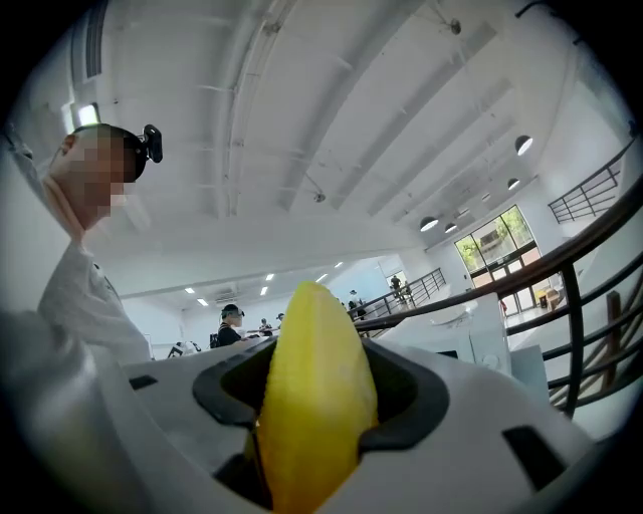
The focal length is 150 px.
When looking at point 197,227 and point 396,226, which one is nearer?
point 197,227

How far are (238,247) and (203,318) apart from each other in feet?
17.179

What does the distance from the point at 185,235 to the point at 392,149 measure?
14.895 feet

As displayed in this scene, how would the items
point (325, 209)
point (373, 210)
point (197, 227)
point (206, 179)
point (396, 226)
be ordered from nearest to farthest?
point (206, 179)
point (197, 227)
point (325, 209)
point (373, 210)
point (396, 226)

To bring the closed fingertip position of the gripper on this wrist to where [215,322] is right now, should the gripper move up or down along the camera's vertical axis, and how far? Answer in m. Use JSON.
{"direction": "down", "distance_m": 2.600}

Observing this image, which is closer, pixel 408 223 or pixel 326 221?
pixel 326 221

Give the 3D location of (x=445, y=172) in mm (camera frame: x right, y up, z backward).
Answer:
(3929, 2834, -3590)

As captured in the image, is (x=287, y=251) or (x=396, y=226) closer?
(x=287, y=251)

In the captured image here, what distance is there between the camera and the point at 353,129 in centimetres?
216.2

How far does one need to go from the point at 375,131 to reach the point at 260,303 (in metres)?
7.092

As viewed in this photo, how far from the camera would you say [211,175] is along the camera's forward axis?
1868mm

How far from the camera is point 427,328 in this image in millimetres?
432

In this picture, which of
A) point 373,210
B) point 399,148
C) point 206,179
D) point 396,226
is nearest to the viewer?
point 206,179

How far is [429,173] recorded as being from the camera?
3518 millimetres

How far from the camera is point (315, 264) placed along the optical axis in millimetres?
3265

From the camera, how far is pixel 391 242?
16.127 feet

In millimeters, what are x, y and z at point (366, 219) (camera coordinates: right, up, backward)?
(1455, 1373, -4746)

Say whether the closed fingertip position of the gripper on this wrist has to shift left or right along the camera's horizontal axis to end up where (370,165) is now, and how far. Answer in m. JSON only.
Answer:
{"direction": "right", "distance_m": 1.086}

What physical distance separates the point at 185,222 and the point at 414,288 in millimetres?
6525

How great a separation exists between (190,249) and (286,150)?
2363mm

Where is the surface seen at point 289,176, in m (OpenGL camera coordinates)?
(-0.612, 1.635, -2.648)

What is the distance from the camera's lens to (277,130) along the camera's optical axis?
5.844 feet

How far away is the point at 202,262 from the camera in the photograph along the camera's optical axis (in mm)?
2192

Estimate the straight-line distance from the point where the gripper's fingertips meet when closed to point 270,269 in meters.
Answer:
2.758

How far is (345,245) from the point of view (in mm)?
3800

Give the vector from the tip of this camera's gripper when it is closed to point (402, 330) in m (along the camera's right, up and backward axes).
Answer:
(0.337, -0.232, -0.439)

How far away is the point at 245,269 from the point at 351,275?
15.795ft
